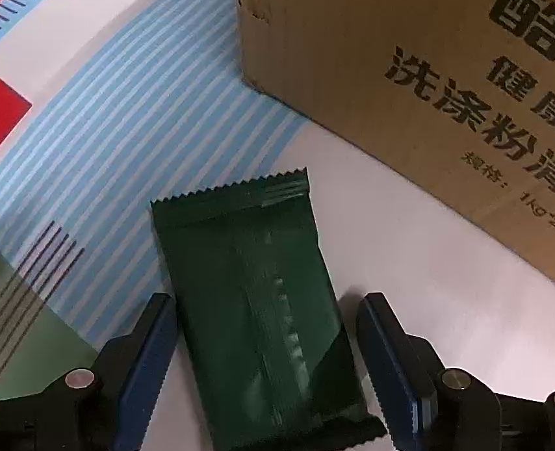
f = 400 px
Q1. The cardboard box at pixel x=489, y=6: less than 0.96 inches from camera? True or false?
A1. False.

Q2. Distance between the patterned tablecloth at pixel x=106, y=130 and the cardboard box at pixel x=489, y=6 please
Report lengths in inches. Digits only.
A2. 5.4

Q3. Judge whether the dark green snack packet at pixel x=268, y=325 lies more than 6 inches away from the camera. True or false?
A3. False.

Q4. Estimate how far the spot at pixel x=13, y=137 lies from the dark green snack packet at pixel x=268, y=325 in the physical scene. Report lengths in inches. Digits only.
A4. 5.2

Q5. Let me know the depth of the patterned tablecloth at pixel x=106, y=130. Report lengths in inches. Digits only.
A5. 5.7

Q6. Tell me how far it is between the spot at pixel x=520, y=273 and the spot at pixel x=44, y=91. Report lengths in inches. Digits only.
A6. 8.4

